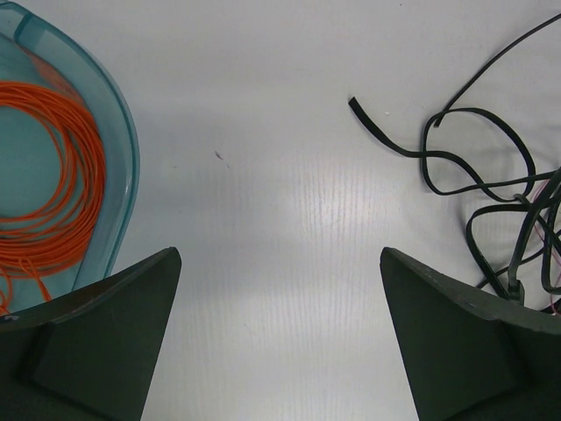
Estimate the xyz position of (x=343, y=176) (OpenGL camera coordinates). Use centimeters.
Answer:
(4.7, 3.1, -26.9)

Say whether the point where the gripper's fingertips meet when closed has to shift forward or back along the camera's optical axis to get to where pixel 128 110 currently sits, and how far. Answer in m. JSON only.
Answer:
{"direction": "forward", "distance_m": 0.023}

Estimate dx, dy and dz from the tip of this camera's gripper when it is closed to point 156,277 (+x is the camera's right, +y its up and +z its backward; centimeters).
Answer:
(-4.4, -0.5, 2.6)

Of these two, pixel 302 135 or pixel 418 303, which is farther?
pixel 302 135

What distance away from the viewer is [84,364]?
0.08 metres

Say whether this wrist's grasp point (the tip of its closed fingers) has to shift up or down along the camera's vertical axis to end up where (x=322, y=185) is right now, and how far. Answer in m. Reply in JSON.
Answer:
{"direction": "up", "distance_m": 0.041}

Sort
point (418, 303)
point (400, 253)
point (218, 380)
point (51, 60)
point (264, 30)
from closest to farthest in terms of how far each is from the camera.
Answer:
point (418, 303) → point (400, 253) → point (51, 60) → point (264, 30) → point (218, 380)

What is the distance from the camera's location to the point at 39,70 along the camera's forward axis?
0.23 metres

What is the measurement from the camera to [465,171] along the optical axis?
28.0cm

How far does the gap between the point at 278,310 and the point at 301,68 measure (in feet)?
0.62

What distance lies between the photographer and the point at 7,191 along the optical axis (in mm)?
239

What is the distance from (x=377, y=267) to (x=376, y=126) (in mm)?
112

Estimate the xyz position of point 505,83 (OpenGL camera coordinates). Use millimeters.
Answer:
(181, 108, -277)

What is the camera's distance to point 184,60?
248 mm

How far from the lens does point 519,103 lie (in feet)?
0.92

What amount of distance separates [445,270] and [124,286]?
26.3 centimetres

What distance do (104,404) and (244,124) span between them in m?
0.21

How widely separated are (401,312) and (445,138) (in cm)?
20.0

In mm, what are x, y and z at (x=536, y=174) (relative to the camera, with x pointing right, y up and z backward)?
(214, 35, -287)

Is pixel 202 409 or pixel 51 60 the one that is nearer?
pixel 51 60

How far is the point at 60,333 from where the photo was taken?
0.07 m

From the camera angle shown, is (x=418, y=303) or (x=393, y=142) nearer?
(x=418, y=303)

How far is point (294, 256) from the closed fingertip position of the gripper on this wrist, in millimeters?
123

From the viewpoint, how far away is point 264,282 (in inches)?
10.67

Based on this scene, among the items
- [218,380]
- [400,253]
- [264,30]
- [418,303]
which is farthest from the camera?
[218,380]

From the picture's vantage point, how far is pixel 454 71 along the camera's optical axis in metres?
0.27

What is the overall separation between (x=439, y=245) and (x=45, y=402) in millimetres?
280
